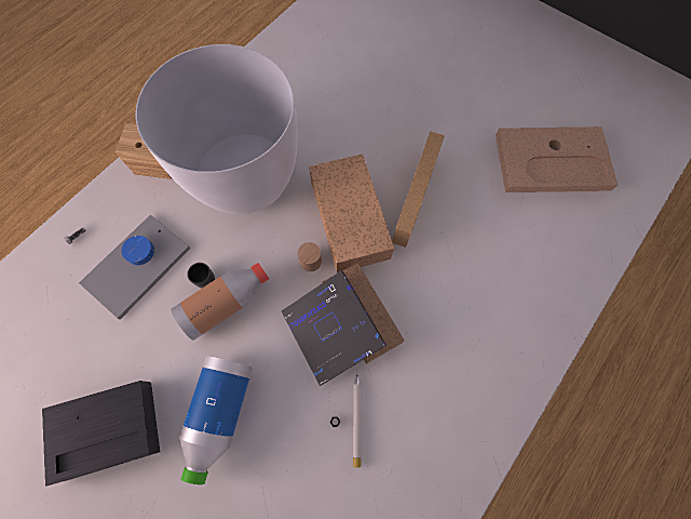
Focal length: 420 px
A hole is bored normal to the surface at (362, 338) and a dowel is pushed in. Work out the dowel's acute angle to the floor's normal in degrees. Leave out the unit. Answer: 22
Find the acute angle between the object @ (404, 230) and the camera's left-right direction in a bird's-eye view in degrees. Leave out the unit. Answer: 70
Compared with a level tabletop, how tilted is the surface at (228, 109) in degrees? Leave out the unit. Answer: 77
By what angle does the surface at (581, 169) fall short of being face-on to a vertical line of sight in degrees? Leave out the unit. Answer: 0
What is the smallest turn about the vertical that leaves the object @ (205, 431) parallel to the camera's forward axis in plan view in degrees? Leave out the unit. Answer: 11
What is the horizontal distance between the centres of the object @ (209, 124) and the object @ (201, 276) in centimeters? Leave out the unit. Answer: 19.3
